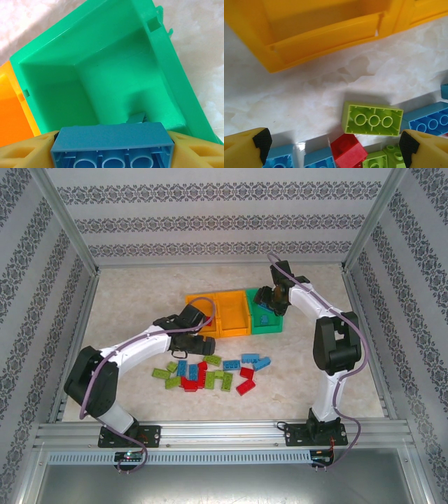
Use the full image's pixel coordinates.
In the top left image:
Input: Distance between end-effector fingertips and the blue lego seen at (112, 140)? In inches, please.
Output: Approx. 1.0 inches.
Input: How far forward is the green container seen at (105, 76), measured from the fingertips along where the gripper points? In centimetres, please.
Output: Approx. 9.1 centimetres.
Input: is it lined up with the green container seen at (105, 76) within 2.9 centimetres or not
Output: Yes.
